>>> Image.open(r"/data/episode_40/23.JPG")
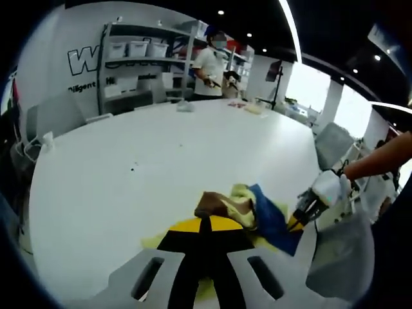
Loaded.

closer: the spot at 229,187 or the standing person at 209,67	the spot at 229,187
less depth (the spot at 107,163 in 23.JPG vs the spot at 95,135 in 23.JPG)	the spot at 107,163 in 23.JPG
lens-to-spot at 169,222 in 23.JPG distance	27.5 cm
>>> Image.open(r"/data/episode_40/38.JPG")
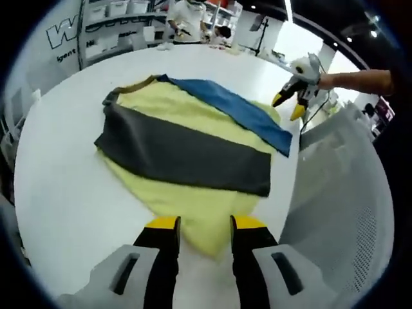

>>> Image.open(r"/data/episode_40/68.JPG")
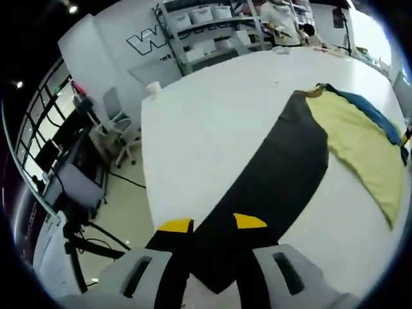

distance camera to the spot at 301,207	14.6 cm
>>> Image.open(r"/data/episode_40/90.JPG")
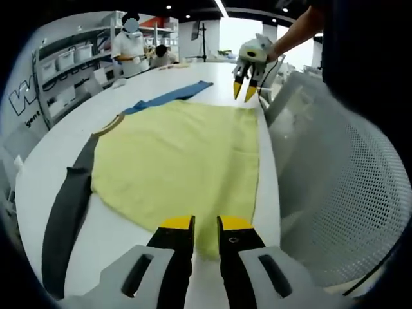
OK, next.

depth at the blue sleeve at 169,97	46.8 cm
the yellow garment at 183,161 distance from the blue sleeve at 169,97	34.6 cm
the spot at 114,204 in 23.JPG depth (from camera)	27.3 cm
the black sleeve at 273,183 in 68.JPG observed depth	18.3 cm
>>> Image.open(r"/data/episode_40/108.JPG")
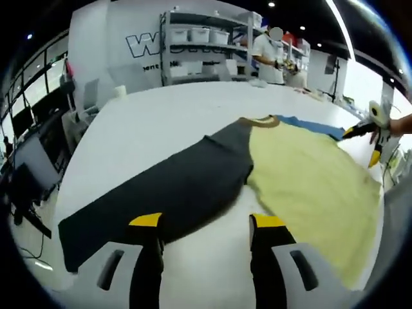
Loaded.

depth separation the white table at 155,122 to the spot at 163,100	17.4 cm
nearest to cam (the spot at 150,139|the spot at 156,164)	the spot at 156,164
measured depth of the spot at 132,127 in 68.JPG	209.6 cm
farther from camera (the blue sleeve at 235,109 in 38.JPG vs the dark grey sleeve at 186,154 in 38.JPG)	the blue sleeve
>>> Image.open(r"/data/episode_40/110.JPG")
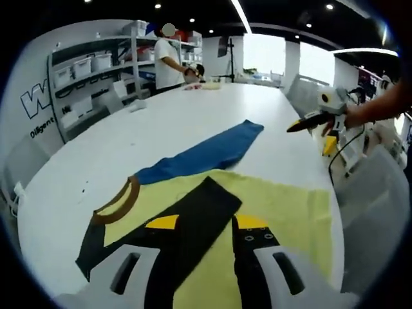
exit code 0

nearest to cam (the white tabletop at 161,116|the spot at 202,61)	the white tabletop at 161,116
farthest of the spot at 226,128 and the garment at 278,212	the spot at 226,128
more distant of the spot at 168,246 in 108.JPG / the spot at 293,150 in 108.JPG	the spot at 293,150 in 108.JPG
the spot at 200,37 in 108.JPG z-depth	148.5 cm
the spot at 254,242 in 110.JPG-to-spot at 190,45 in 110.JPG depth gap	304.4 cm
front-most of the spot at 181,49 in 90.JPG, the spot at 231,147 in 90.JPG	the spot at 231,147 in 90.JPG
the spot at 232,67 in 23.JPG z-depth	330.3 cm
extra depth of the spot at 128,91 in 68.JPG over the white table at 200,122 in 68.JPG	148.4 cm
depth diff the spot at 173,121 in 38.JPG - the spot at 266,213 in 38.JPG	7.9 cm
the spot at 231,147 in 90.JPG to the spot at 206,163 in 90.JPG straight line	6.2 cm
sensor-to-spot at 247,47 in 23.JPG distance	367.9 cm
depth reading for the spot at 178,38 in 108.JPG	141.7 cm
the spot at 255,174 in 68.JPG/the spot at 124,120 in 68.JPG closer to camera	the spot at 255,174 in 68.JPG
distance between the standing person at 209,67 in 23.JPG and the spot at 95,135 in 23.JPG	142.4 cm
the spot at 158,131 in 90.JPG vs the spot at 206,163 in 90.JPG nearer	the spot at 206,163 in 90.JPG
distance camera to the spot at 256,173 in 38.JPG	20.9 cm
